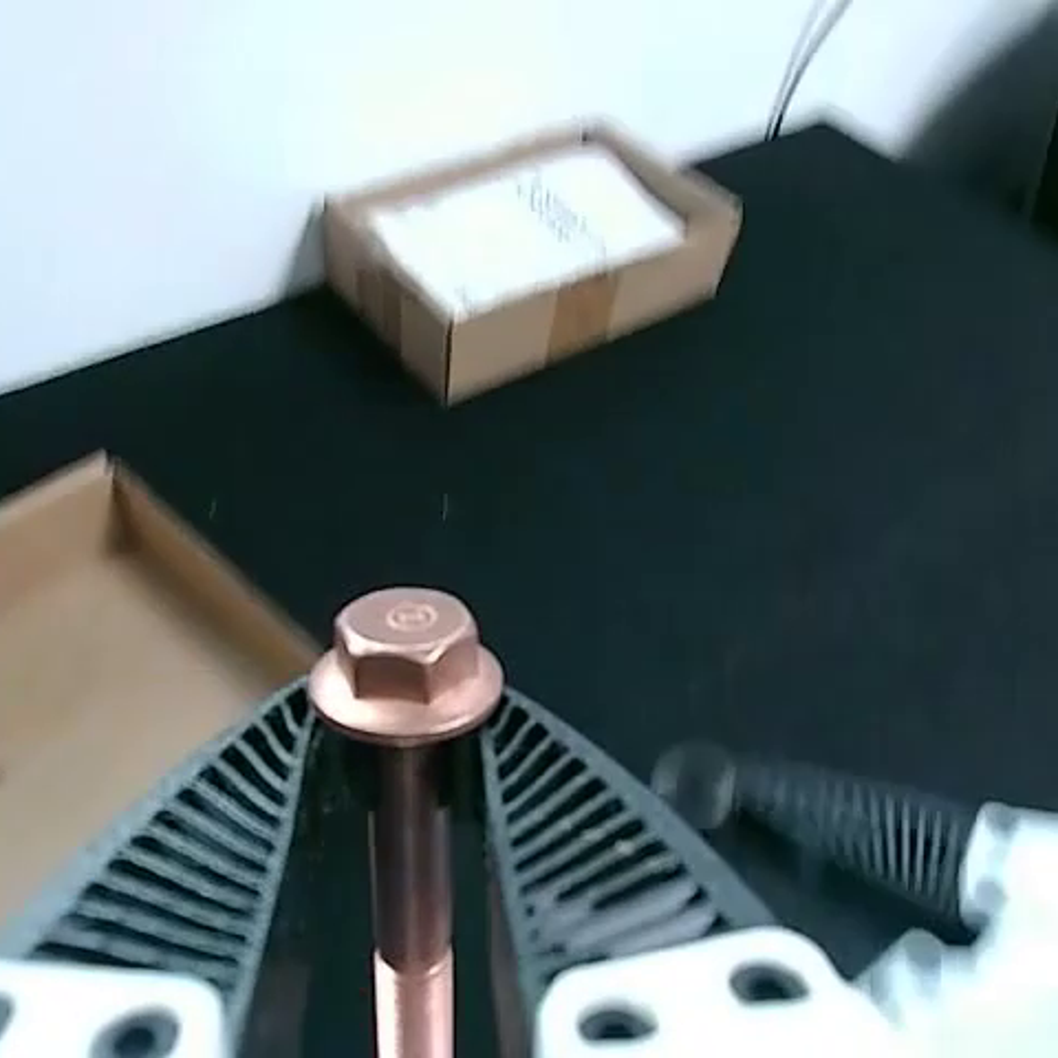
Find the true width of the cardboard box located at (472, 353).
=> 111 millimeters
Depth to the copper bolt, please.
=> 105 millimeters
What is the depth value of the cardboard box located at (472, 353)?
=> 458 millimeters
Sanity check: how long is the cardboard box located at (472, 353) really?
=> 203 millimeters
